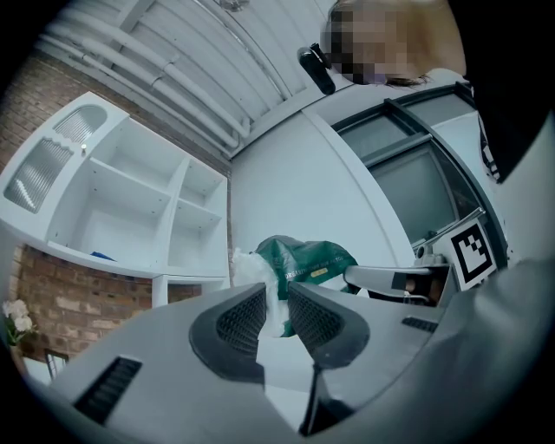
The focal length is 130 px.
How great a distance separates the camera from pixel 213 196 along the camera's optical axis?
826mm

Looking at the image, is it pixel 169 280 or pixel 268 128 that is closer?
pixel 169 280

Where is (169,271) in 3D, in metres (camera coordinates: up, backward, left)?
(-0.176, -0.360, 0.368)

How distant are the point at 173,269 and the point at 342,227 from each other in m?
0.787

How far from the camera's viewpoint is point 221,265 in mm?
592

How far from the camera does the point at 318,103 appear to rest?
1.053 meters

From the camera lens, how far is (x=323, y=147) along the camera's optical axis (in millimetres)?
878

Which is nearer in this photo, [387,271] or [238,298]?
[238,298]

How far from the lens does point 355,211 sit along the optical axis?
64.9 cm

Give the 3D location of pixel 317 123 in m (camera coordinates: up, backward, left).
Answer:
(0.850, -0.963, -0.359)

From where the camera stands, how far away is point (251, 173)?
124.0cm

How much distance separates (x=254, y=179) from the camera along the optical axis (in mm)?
1184

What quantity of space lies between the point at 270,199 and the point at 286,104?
1.113 meters

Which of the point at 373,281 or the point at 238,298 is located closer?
the point at 238,298

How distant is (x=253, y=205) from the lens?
3.556 feet

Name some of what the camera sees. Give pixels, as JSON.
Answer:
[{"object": "white shelf", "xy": [130, 200]}, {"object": "pack", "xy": [306, 257]}]

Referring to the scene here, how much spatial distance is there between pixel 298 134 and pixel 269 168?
42.1 cm

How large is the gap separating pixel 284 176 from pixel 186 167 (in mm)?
684
